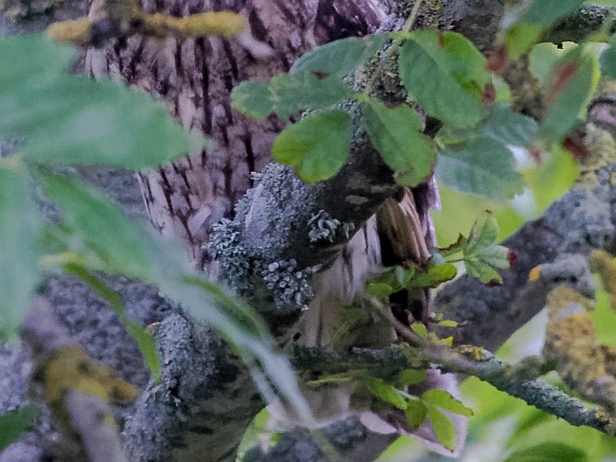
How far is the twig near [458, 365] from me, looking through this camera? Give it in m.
0.656 m

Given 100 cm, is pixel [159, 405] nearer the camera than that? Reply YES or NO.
YES

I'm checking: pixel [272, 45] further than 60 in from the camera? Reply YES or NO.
NO

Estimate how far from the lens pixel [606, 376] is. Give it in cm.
54.8 cm

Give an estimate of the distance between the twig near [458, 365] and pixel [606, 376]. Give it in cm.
11.3 cm

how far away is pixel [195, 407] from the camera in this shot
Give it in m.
0.709 m

